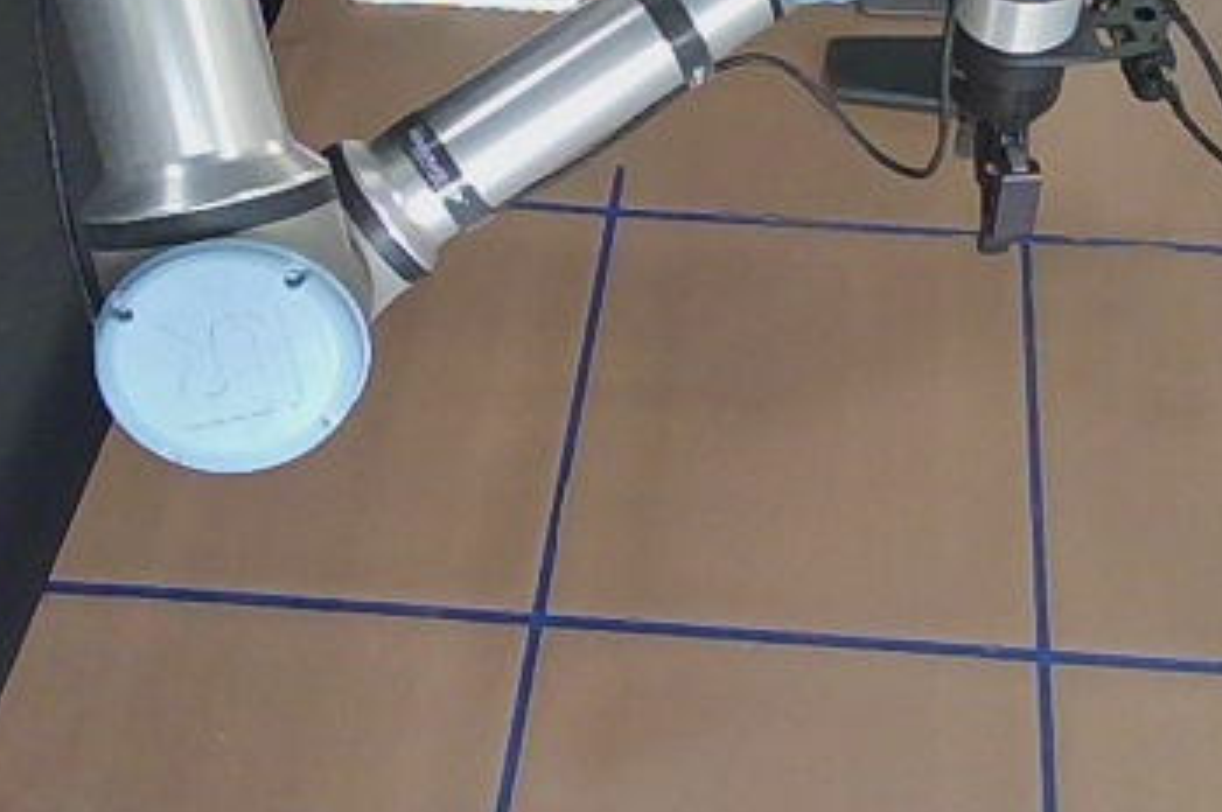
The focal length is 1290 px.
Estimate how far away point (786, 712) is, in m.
0.982
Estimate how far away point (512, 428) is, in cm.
112.1
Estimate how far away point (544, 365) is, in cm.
115.4
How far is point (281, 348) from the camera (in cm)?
59.7
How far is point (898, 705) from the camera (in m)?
0.985
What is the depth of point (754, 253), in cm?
122.4
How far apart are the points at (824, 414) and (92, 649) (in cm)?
61.0
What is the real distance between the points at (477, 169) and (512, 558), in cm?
41.4
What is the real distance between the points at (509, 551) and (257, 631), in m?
0.201
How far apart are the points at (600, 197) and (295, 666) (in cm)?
50.1
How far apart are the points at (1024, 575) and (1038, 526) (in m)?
0.045
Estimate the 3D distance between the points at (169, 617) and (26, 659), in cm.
10.7
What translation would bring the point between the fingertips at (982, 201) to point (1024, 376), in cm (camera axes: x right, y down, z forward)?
7.2, 14.6, 22.1
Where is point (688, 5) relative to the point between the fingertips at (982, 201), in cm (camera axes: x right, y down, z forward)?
-20.0, -11.0, -15.6
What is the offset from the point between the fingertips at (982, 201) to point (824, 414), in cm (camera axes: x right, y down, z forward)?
-10.7, 17.7, 19.5
